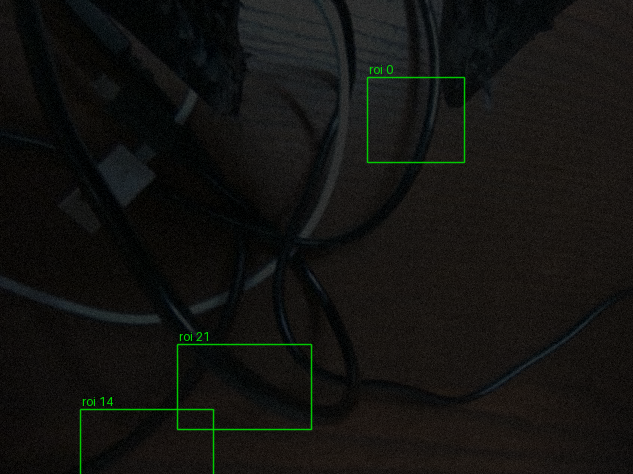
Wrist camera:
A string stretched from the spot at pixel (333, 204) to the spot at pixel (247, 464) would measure 4.0 inches.
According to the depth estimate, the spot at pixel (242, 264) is 6.7 inches from the camera.
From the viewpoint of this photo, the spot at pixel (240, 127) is 6.5 inches away.
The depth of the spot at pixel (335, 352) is 7.3 inches.
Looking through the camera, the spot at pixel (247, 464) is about 7.3 inches away.
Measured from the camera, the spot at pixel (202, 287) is 6.7 inches away.
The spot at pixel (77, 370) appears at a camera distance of 6.5 inches.
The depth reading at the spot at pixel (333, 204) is 7.0 inches.
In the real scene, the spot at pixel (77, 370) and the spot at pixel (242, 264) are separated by 2.5 inches, point to point.
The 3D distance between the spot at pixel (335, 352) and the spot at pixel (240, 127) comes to 3.5 inches.
